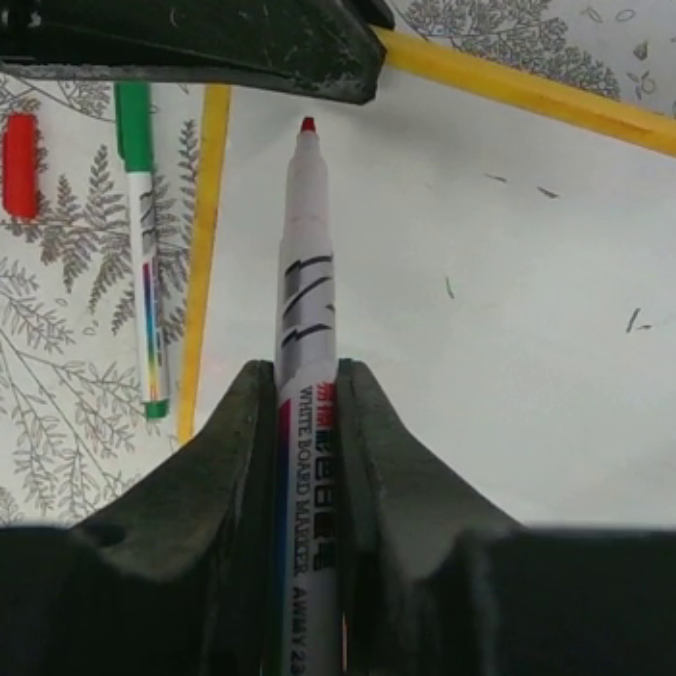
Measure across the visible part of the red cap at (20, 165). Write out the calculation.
Real span ≈ 4.2 cm
Opposite edges: (20, 114), (20, 218)
Span in pixels = 218 − 114 = 104 px
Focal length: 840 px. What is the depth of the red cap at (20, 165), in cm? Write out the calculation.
Depth = focal length × real span ÷ span in pixels = 840 × 4.2 ÷ 104 = 33.9 cm
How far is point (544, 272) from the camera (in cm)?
20.0
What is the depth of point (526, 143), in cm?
17.3
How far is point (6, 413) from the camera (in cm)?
35.0
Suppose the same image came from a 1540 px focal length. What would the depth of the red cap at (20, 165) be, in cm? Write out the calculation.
Depth = focal length × real span ÷ span in pixels = 1540 × 4.2 ÷ 104 = 62.2 cm
